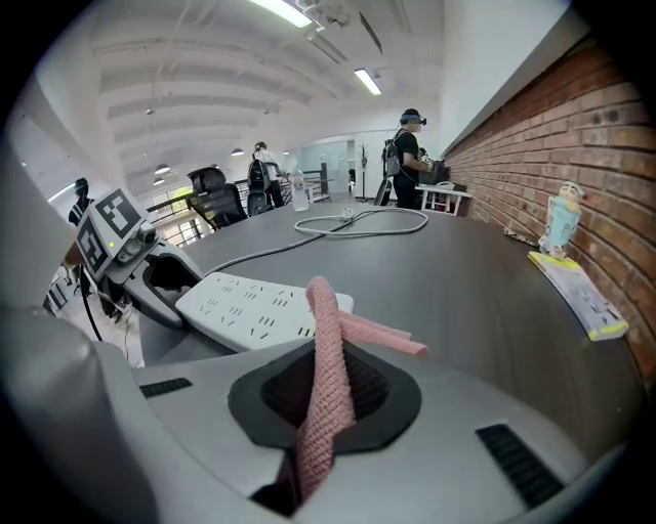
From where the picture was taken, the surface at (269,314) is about 5.6 inches away.
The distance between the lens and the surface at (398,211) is 22.0 inches.
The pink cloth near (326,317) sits 3.8 inches from the camera.
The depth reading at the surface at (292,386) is 2.5 inches.
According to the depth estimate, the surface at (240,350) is 4.6 inches from the camera.
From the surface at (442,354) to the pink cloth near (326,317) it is 4.8 inches.
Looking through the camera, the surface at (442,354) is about 4.5 inches away.
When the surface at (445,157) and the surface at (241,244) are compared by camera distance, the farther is the surface at (445,157).
